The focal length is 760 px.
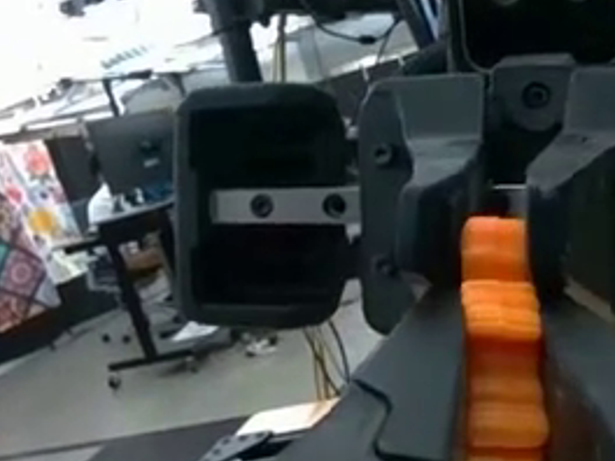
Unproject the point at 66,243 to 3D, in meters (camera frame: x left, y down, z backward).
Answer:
(1.666, 0.080, -5.677)

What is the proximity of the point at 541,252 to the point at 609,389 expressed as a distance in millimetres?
31

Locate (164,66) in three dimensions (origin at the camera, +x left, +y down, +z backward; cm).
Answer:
(95.8, -113.3, -534.8)

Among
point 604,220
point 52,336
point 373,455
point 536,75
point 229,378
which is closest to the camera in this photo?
point 373,455

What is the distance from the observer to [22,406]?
4841 millimetres

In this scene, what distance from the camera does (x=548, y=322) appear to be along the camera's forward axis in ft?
0.301

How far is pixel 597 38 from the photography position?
0.180m

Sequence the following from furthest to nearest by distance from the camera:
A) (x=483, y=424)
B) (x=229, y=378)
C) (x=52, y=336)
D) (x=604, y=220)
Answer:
(x=52, y=336)
(x=229, y=378)
(x=604, y=220)
(x=483, y=424)

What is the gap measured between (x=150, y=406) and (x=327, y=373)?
297.4 cm

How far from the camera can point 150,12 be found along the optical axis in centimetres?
526.5

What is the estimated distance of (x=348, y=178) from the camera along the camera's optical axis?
19.8cm

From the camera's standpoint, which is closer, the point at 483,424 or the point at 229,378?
the point at 483,424

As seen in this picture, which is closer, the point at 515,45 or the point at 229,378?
the point at 515,45

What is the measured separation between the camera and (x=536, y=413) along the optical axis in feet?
0.291

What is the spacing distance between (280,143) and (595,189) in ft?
0.333

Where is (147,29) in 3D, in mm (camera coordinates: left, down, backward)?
(1061, -1376, -5302)

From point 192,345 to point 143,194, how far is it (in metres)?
0.949

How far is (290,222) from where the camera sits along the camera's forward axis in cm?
19.6

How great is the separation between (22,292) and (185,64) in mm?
1928

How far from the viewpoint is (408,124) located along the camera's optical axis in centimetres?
16.1

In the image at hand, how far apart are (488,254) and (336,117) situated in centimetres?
10.4

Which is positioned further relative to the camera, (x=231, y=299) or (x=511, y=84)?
(x=231, y=299)

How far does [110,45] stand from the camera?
17.559 ft
